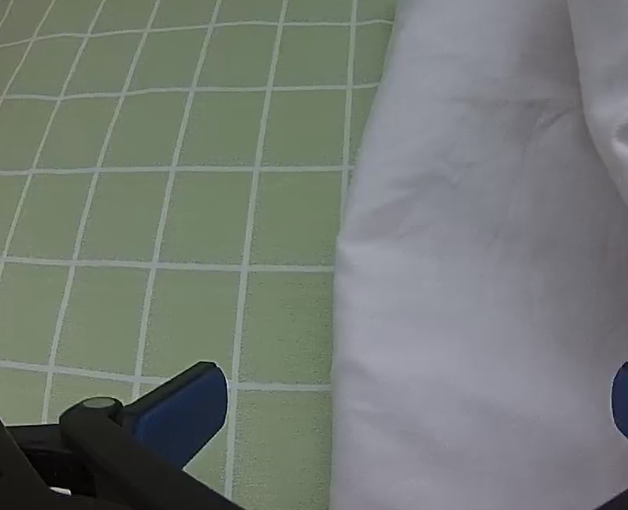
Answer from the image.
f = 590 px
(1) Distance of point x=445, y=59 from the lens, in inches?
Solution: ~7.6 inches
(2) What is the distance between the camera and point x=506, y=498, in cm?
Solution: ~16.7 centimetres
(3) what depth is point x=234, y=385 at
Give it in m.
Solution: ~0.208 metres
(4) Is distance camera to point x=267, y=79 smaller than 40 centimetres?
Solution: yes
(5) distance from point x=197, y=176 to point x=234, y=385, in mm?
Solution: ~93 millimetres
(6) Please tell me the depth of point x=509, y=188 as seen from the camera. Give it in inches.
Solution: ~7.5 inches
